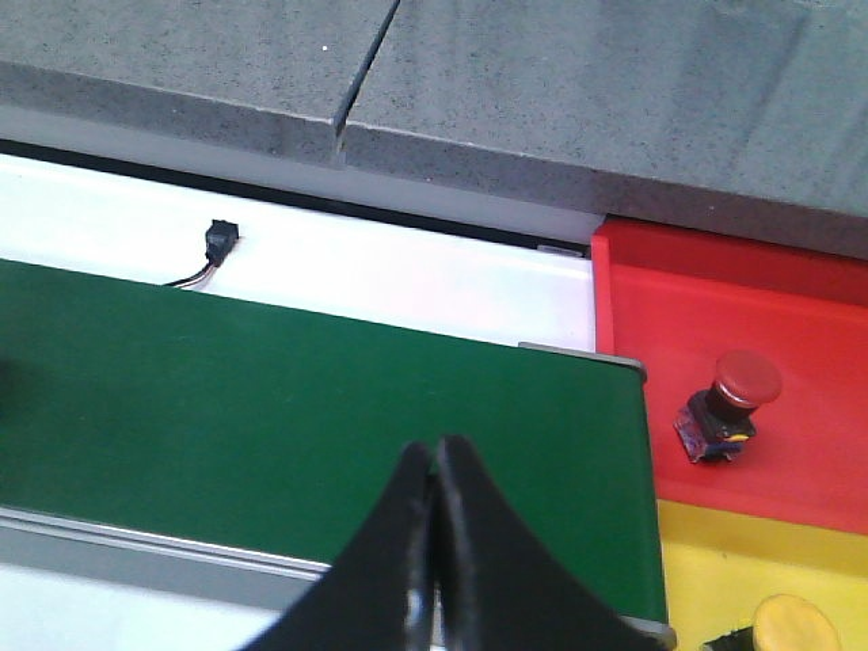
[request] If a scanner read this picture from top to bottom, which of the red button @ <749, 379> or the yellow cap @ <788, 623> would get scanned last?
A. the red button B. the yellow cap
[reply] B.
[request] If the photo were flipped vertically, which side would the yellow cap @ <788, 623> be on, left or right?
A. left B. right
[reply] B.
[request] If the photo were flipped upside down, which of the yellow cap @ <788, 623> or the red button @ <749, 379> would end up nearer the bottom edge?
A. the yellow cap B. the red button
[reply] B.
